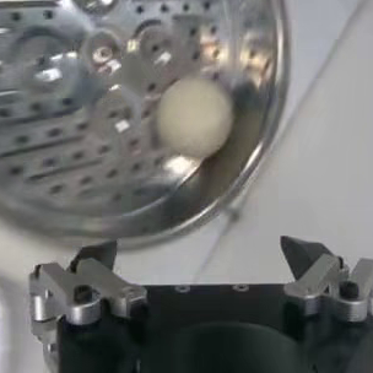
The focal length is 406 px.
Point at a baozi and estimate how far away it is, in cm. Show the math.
Position in the image: (193, 119)
Edges: (182, 154), (207, 79)
Size in pixels = sqrt((207 - 182)**2 + (154 - 79)**2) = 79 px
Actual size ~ 7.4 cm
Depth = focal length * actual size / size in pixels = 406 * 7.4 / 79 = 38.0 cm
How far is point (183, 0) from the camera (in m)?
0.373
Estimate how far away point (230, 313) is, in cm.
15.2
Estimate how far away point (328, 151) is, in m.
0.592
